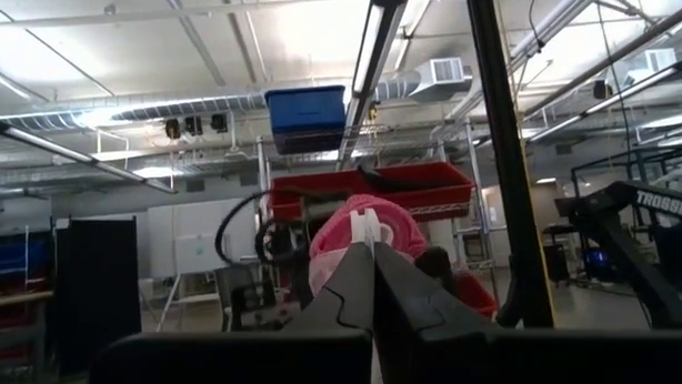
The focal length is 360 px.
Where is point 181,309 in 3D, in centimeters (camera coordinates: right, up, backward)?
(-212.7, -156.3, -474.4)

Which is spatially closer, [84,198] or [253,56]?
[253,56]

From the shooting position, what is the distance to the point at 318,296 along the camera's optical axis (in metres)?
0.07

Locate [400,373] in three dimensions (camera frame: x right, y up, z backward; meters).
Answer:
(0.012, -0.038, -0.074)

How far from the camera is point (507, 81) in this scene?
61.9 centimetres

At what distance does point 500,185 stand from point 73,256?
181.37 inches

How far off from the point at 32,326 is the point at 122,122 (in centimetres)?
216.8

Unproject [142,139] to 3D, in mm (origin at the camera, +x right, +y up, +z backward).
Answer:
(-2651, 706, -4782)

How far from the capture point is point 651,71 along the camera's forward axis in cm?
409.7

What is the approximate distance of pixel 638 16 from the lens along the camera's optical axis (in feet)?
11.34

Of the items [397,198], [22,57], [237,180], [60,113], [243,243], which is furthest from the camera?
[237,180]

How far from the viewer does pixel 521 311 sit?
1.860ft

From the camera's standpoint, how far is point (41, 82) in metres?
3.60

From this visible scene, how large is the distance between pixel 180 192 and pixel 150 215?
530 millimetres

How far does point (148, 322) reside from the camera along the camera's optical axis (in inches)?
181.36

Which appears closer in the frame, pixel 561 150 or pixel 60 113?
pixel 60 113

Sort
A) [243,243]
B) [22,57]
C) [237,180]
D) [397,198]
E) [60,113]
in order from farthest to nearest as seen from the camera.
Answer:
[237,180], [243,243], [60,113], [22,57], [397,198]

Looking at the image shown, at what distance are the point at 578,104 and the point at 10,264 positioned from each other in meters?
7.42

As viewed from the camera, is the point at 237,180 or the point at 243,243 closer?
the point at 243,243

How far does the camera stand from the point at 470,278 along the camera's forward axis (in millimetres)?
2156

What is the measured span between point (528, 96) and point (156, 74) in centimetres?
458.5

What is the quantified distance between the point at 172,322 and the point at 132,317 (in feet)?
1.81

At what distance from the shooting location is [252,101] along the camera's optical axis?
3.98 m
